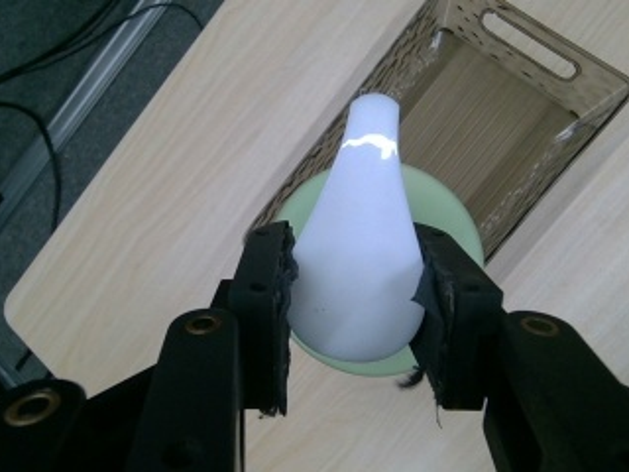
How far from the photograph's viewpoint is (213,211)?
42.0 centimetres

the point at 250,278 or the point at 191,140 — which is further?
the point at 191,140

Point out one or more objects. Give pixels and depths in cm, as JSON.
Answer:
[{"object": "bin", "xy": [529, 89], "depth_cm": 36.6}]

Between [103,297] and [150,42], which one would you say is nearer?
[103,297]

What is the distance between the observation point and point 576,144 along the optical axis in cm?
30.7

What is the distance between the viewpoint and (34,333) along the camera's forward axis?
0.46 metres

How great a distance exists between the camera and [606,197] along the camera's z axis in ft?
1.16

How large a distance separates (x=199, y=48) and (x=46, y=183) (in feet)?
3.14

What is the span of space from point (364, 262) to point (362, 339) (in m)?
0.02

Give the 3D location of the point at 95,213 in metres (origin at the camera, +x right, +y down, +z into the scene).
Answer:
(-0.231, -0.024, 0.445)

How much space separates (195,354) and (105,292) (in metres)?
0.43

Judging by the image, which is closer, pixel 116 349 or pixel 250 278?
pixel 250 278

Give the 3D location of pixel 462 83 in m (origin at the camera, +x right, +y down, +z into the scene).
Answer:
(0.130, -0.134, 0.376)

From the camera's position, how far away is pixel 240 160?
1.364ft

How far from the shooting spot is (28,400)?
56 millimetres

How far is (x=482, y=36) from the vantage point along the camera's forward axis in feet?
1.16

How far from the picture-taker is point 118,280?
1.440 ft

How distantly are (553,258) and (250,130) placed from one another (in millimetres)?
295
